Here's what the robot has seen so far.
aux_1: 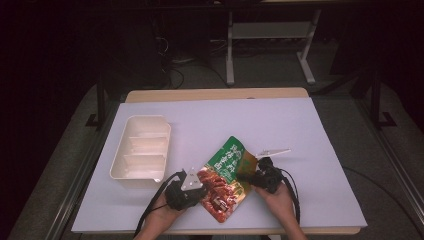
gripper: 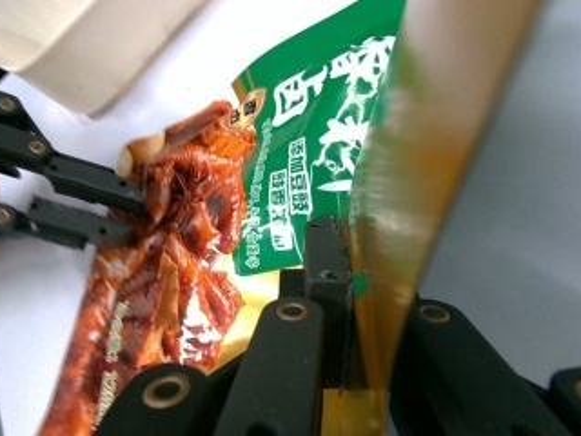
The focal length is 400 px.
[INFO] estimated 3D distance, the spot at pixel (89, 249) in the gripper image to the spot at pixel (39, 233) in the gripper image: 4 cm
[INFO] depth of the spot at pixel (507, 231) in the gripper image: 11 cm
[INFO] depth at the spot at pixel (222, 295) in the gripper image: 13 cm
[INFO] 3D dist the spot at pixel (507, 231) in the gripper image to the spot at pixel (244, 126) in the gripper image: 11 cm
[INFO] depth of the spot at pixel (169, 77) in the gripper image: 25 cm
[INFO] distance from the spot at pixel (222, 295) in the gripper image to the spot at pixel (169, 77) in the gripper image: 17 cm
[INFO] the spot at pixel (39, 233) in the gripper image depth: 17 cm
